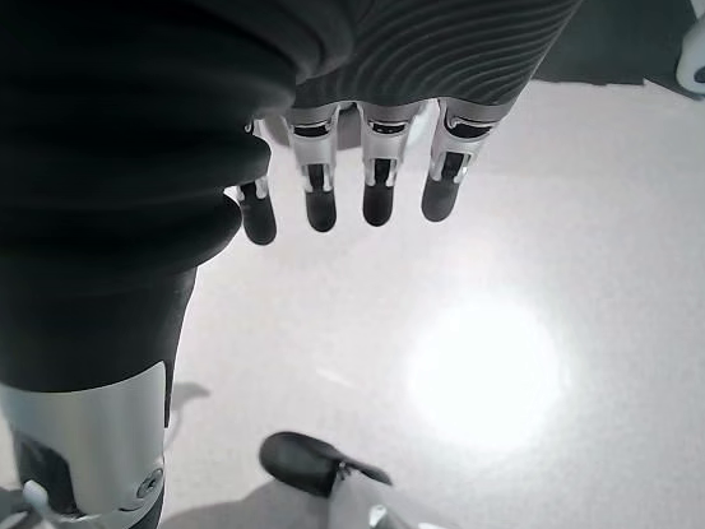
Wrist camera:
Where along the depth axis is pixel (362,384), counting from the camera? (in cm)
57.7 centimeters.
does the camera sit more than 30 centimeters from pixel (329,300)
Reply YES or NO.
YES.
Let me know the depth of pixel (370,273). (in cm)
62.3 centimeters.
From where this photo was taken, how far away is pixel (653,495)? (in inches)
20.4 inches.
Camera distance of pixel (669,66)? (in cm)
71.2 centimeters.
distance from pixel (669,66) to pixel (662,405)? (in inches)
23.1 inches.
